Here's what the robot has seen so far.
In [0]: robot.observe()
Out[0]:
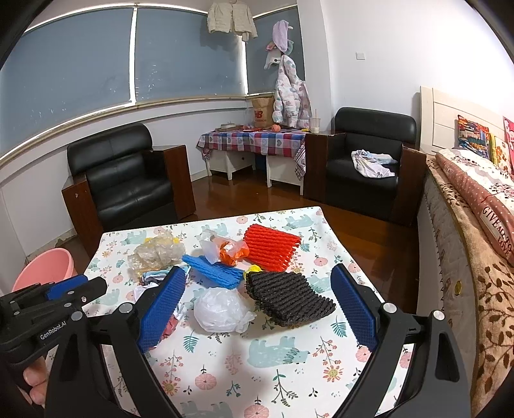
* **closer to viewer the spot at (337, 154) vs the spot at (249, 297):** the spot at (249, 297)
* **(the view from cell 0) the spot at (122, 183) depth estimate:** 1.3 m
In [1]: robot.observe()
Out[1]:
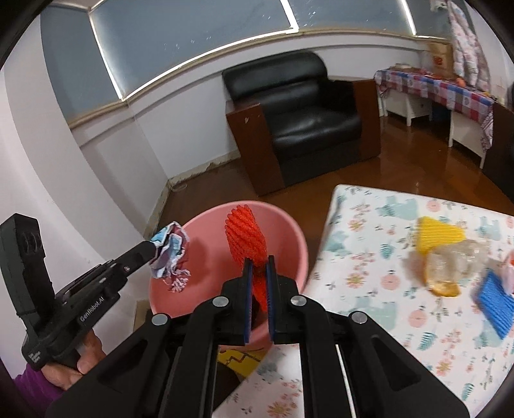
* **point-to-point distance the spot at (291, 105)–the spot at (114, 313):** 1.6 m
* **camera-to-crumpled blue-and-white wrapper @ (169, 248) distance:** 0.2 m
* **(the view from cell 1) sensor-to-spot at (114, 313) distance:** 0.6 m
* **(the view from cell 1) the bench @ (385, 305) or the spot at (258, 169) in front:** the bench @ (385, 305)
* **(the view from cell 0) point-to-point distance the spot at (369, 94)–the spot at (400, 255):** 1.5 m
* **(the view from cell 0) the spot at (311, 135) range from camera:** 1.3 m
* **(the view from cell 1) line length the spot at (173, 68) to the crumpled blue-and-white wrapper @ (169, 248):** 1.7 m
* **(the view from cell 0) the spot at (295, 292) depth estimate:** 0.2 m
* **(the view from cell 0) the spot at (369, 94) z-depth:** 1.5 m
